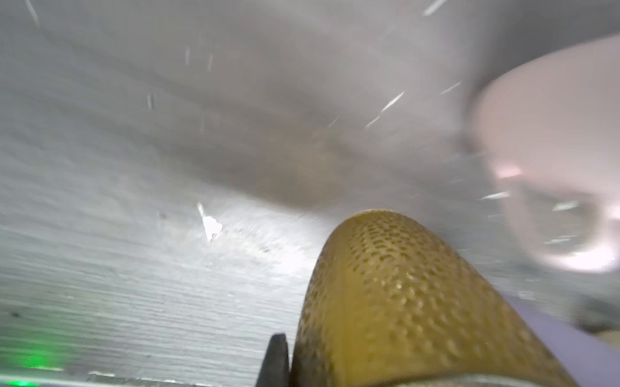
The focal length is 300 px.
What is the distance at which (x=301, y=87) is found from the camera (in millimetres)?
167

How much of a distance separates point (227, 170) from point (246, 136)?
0.84 inches

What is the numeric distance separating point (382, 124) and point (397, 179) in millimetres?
37

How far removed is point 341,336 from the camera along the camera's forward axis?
68mm

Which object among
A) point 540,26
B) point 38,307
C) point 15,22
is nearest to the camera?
point 15,22

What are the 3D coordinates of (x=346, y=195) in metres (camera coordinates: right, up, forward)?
(0.023, -0.001, 0.193)

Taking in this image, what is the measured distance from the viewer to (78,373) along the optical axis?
173mm

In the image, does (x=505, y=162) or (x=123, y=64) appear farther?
(x=505, y=162)

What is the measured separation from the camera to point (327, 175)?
0.607ft

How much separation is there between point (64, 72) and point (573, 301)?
426 millimetres

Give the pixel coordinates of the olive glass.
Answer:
[400, 312]

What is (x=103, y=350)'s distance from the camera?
0.168 meters

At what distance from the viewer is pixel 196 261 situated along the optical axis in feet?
0.566

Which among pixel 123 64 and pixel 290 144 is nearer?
pixel 123 64

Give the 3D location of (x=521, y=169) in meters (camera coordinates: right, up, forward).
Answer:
(0.117, 0.013, 0.171)

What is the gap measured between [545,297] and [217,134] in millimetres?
313

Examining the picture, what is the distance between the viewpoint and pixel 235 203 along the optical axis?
0.172 m

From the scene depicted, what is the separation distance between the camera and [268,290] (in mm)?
192
